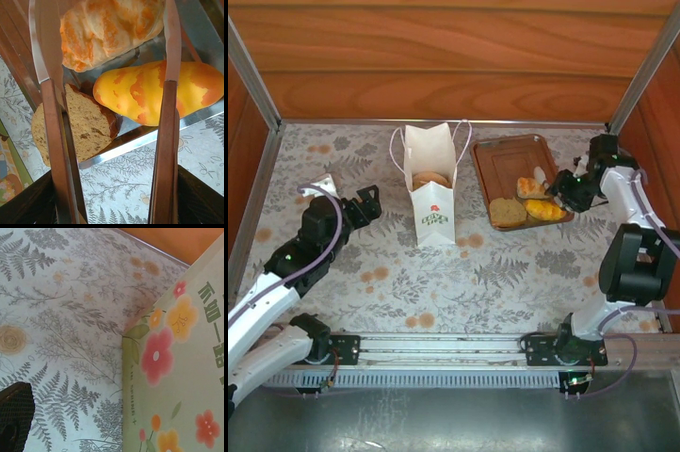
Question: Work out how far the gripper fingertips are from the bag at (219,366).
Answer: around 0.13 m

